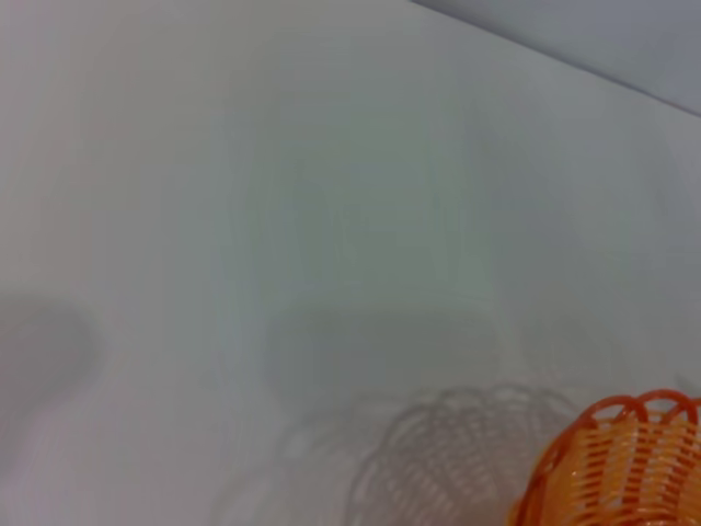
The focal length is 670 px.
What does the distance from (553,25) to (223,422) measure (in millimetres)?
365

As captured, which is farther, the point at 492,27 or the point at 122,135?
the point at 492,27

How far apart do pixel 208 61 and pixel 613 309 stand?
0.25 m

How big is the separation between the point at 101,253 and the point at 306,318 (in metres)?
0.07

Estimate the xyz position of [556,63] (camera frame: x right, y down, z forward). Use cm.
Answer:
(14.2, -13.5, 44.7)

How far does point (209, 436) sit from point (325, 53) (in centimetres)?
19.1

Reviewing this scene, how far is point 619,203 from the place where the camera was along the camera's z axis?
1.382 ft

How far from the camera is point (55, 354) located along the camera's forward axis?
7.74 inches

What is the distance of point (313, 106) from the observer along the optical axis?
11.67 inches

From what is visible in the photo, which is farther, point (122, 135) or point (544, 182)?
point (544, 182)

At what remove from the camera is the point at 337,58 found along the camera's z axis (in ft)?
1.05

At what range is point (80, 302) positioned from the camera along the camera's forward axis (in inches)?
8.10

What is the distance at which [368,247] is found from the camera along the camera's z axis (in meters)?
0.28

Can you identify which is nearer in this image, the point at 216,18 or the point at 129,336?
the point at 129,336

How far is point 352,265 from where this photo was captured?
10.69 inches

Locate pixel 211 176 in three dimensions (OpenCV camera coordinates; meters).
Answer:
(-0.049, -0.033, 0.249)

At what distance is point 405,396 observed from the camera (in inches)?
10.25
